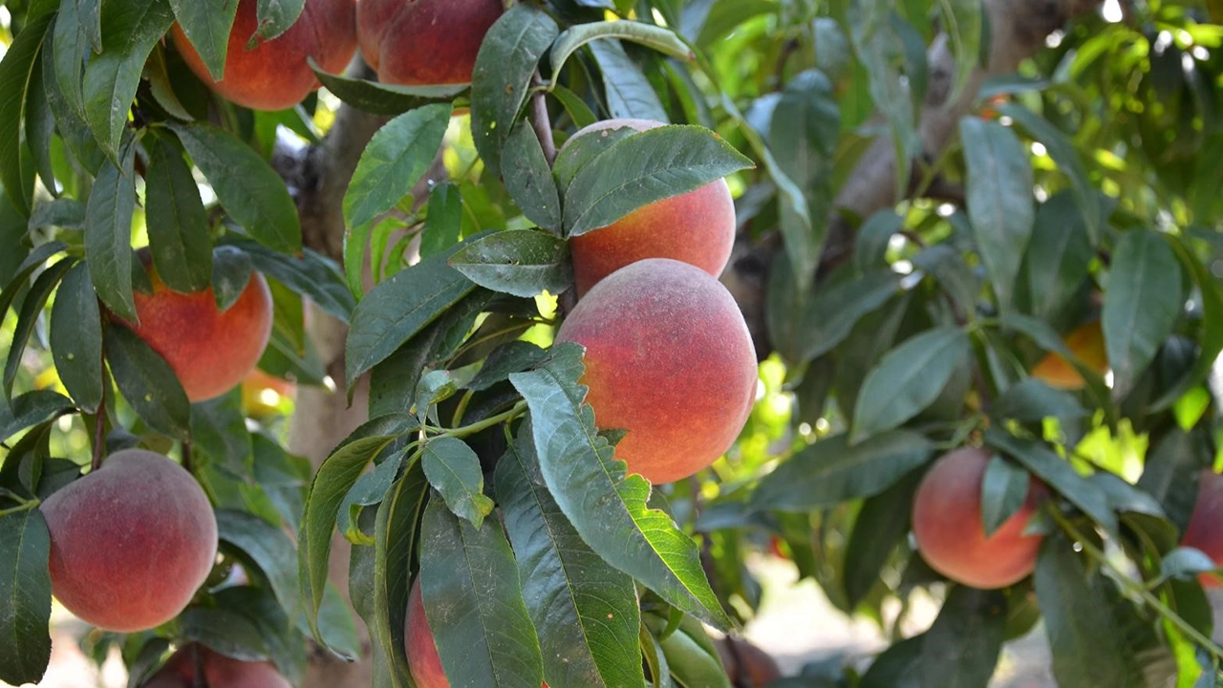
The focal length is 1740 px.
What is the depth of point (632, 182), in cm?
65.8
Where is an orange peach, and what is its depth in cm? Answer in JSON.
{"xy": [664, 366], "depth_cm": 63.5}
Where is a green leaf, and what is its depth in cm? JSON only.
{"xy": [608, 490], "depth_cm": 57.7}
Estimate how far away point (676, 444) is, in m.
0.639
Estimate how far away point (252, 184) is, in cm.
79.6
